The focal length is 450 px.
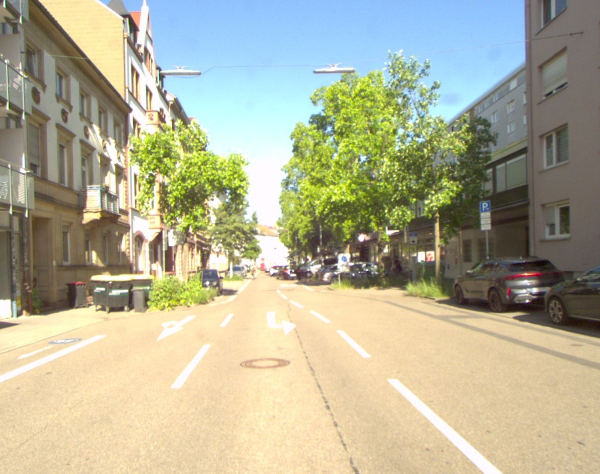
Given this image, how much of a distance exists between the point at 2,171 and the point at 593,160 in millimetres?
18202

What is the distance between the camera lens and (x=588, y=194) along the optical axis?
54.0 ft

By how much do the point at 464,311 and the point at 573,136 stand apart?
299 inches

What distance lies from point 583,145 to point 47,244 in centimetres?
1955

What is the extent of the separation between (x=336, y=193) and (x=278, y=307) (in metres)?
10.4

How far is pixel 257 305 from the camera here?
1824 centimetres

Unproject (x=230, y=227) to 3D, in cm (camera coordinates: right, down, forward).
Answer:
(-662, -78, 4177)

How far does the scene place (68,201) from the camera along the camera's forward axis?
1823cm

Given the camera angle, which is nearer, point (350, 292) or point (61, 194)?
point (61, 194)

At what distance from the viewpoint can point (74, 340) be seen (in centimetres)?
1079

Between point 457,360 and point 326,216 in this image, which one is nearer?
point 457,360

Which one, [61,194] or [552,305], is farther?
[61,194]

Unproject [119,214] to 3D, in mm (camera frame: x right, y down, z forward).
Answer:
(-8914, -1083, 21722)

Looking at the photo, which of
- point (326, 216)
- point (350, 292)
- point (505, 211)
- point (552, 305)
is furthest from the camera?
point (326, 216)

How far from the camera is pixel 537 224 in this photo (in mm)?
19458

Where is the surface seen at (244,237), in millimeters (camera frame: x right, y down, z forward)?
(-5434, 133, 42902)

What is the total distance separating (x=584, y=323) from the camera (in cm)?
999

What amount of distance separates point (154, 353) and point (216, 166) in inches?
424

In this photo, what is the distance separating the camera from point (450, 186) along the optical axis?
67.0 ft

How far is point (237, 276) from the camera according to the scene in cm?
4348

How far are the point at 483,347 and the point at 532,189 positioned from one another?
1310 cm

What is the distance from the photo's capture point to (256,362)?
753cm

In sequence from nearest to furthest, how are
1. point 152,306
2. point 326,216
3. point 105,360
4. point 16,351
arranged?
1. point 105,360
2. point 16,351
3. point 152,306
4. point 326,216
